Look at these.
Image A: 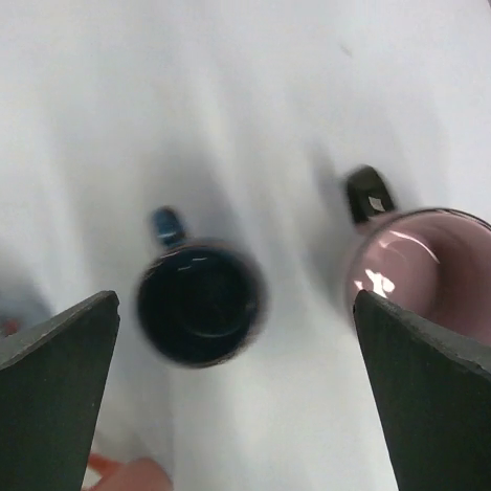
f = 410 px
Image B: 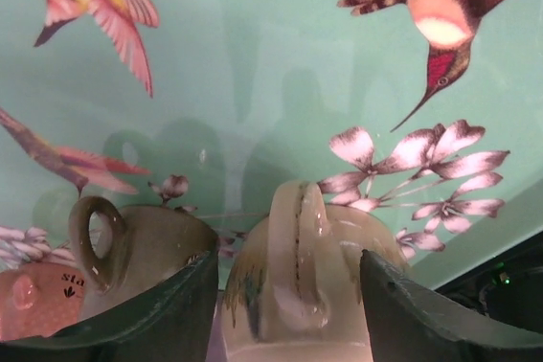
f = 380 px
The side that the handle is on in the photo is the left.
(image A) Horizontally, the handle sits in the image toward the left.
